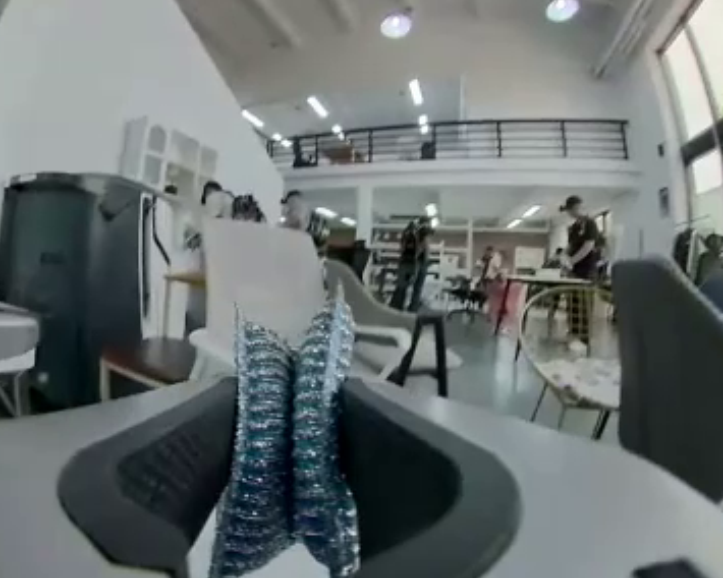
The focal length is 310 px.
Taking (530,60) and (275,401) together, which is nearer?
(275,401)

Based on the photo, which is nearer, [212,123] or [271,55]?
[212,123]

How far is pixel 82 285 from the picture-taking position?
825 mm

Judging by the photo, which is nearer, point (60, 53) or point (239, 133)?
point (60, 53)

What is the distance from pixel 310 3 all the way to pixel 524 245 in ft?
19.945

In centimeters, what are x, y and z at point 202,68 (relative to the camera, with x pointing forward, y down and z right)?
(242.4, -228.9, -159.7)

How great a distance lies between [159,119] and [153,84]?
388 millimetres

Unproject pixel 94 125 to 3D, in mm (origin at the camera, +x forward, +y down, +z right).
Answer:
(1525, -1151, -1921)

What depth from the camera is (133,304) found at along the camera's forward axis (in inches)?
41.35

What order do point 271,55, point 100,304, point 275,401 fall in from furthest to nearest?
point 271,55, point 100,304, point 275,401

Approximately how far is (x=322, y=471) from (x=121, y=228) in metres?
1.268

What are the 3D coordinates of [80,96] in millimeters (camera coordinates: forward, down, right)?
(1346, -1308, -1946)

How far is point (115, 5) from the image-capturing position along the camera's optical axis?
1.333 meters

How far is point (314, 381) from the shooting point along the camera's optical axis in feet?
0.324

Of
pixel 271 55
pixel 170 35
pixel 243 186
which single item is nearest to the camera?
pixel 170 35

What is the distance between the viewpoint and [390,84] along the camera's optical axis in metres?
4.977

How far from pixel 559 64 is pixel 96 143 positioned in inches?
249.12

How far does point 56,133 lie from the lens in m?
1.254

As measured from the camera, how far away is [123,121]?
5.721 ft

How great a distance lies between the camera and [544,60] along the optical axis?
13.209 feet

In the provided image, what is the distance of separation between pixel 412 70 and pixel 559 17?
2.568 metres

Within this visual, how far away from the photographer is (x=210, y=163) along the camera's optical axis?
2.643m

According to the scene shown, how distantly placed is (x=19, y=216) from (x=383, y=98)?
6.099 m
